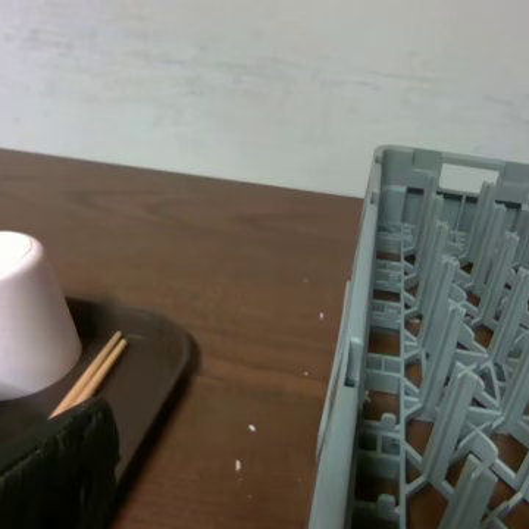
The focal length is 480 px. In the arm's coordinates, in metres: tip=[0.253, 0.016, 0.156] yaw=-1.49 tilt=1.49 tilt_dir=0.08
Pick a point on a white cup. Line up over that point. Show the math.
White cup: pixel (9, 340)
Going straight down, the gripper lands: below the image
Gap right in the image: about -0.180 m
Gap up in the image: about 0.147 m
Image right, in the arm's axes = (cos(yaw), sin(yaw)) = (cos(-1.49), sin(-1.49)) = (0.081, -0.997)
Image up, in the arm's axes = (-sin(yaw), cos(yaw)) = (0.997, 0.081)
Move = gap right * image right + gap up * image up = -0.180 * (0.081, -0.997) + 0.147 * (0.997, 0.081) = (0.132, 0.191) m
Goal = tip + move = (0.253, 0.016) + (0.132, 0.191) = (0.385, 0.207) m
Distance to move = sqrt(0.132^2 + 0.191^2) = 0.232 m
Lined up before moving (within 0.02 m)? 0.232 >= 0.02, so no
